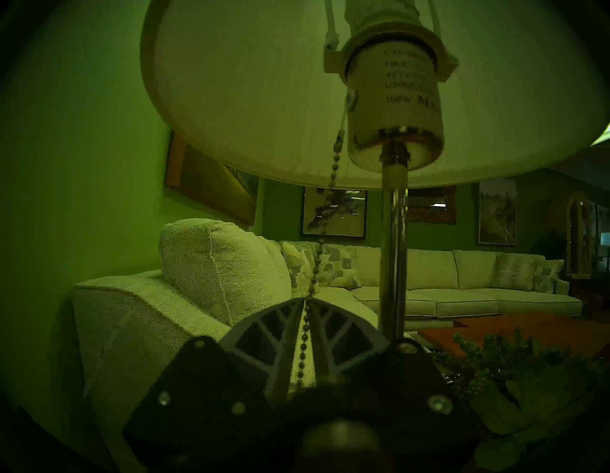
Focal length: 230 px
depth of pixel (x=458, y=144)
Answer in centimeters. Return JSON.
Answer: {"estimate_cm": 16.4}
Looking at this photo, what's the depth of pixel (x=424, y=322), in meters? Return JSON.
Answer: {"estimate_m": 1.868}
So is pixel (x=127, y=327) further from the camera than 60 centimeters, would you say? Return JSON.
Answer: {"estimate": false}
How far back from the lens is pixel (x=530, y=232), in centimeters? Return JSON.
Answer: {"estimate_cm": 289.4}
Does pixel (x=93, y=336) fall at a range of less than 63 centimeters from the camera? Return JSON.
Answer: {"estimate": true}
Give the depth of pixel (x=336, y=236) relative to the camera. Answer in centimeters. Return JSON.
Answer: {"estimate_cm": 276.4}
